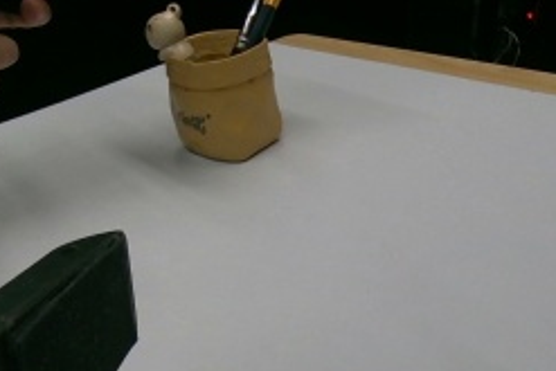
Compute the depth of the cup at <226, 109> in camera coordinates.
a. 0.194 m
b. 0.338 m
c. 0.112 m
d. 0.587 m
b. 0.338 m
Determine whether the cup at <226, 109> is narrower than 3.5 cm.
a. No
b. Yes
a. No
